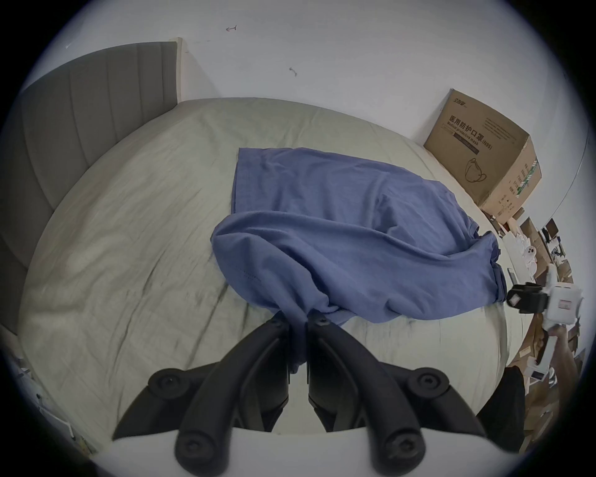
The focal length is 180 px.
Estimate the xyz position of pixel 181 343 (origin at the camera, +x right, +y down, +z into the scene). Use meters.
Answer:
(-0.098, 0.088, 0.110)

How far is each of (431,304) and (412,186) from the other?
0.921ft

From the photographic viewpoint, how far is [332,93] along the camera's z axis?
68.3cm

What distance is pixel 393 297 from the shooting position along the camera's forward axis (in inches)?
6.93

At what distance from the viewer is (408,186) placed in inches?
13.41

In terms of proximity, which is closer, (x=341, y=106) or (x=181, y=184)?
(x=181, y=184)

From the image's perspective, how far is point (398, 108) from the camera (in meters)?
0.71

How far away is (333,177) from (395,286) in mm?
203

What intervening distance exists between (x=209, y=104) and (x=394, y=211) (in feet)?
2.60

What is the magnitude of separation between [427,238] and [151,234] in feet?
1.32

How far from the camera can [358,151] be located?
16.42 inches

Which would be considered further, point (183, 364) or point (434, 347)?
point (434, 347)

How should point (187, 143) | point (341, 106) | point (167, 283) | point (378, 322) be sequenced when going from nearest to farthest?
point (167, 283) → point (378, 322) → point (187, 143) → point (341, 106)

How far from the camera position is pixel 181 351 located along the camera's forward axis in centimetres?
10.6

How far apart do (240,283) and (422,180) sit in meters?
0.48

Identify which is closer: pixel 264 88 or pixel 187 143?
pixel 187 143

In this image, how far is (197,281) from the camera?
147 millimetres

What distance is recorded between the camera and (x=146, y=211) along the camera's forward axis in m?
0.18

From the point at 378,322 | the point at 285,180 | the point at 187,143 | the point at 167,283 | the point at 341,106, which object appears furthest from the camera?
the point at 341,106

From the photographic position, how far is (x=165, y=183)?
215 mm

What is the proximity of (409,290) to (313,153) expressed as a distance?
294 millimetres

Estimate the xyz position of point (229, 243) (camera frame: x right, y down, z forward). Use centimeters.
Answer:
(-6.3, 0.4, 15.5)

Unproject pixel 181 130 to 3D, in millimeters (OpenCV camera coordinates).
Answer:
(-309, -287, 342)
